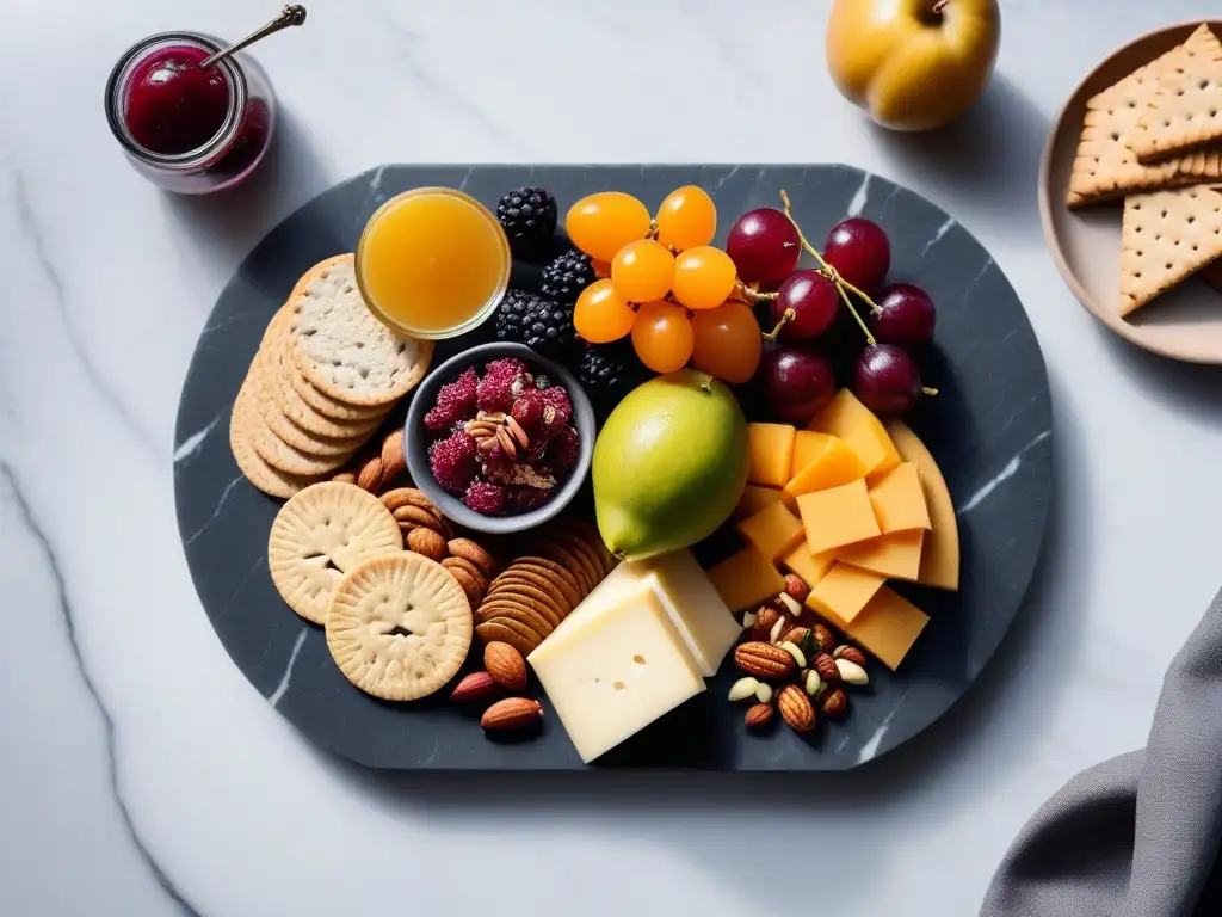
spatial distance the glass jar of jam @ (190, 112) to the square cracker @ (1114, 139): 0.345 meters
the glass jar of jam z distance from camera: 0.627 meters
range the oval stone platter @ (705, 727) to the small gray bowl @ (427, 437): 0.147 meters
camera-to-small gray bowl distance: 0.617 meters
camera range to the white cheese block @ (674, 599): 0.608 meters
lens-to-green pear distance: 0.584 meters
distance from the white cheese block @ (674, 599) to the green pear @ (670, 465): 0.054 meters
